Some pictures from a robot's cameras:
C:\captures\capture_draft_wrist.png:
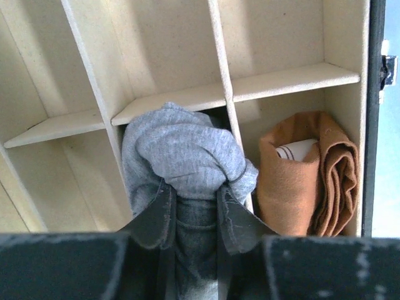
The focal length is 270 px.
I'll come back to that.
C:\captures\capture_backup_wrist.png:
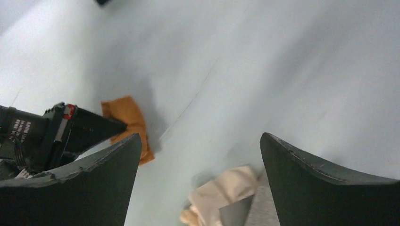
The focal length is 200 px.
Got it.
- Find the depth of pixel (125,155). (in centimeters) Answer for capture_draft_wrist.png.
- About 13.2 centimetres
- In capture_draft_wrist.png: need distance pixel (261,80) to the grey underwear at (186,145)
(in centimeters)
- About 5.7 centimetres
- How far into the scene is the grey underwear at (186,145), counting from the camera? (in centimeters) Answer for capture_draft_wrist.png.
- About 11.9 centimetres
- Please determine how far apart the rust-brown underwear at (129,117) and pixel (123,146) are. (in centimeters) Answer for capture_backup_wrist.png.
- About 23.3 centimetres
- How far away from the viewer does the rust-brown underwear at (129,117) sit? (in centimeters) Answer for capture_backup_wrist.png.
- About 33.5 centimetres
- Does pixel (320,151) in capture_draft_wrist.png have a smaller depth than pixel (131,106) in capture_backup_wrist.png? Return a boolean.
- True
